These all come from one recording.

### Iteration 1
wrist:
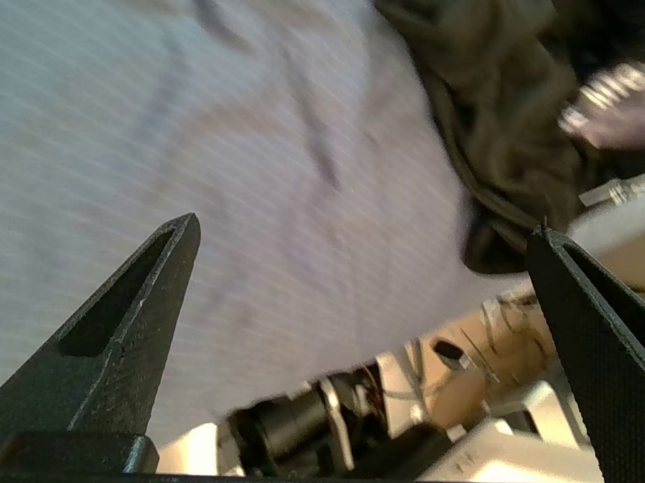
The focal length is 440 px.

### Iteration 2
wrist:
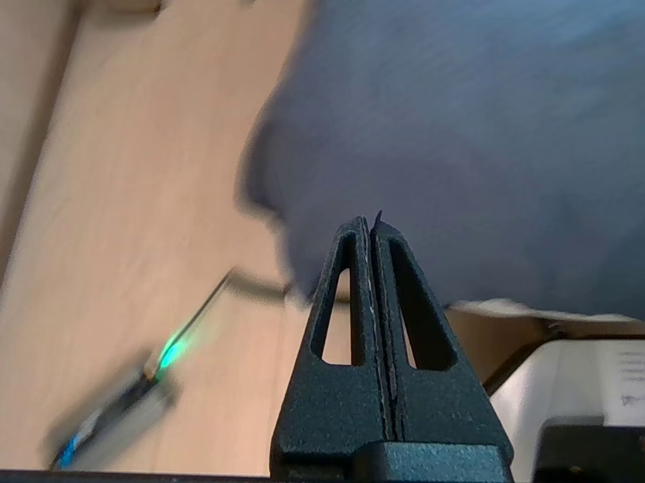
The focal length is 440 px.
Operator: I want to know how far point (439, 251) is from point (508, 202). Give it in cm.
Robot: 6.0 cm
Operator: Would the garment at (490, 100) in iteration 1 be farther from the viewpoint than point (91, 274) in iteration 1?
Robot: Yes
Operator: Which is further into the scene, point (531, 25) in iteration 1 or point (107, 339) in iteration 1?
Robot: Point (531, 25) in iteration 1
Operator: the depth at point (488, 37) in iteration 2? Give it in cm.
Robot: 27.8 cm
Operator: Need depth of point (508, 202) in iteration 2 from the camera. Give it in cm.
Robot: 29.6 cm
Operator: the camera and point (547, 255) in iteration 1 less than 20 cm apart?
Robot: Yes
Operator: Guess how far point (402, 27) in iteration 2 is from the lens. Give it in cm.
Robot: 29.3 cm
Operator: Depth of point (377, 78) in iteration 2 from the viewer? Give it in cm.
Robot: 29.7 cm
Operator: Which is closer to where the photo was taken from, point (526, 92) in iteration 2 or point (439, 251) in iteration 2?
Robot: Point (526, 92) in iteration 2
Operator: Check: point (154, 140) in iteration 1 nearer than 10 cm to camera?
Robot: No
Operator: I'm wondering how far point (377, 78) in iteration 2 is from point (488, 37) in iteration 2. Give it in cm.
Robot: 7.4 cm
